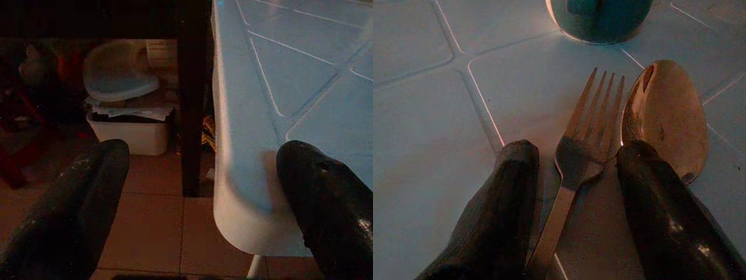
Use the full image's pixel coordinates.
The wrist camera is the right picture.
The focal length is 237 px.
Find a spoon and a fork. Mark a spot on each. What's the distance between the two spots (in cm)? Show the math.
Spoon: pixel (668, 119), depth ≈ 11.3 cm
Fork: pixel (574, 160), depth ≈ 10.3 cm
Difference across the image ≈ 5.0 cm
Depth difference = 11.3 − 10.3 = 1.0 cm
Straight-line distance = √(difference across the image² + depth difference²) = √(5.0² + 1.0²) = 5.1 cm
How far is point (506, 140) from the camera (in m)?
0.110
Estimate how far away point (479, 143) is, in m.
0.109
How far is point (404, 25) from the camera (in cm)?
17.1
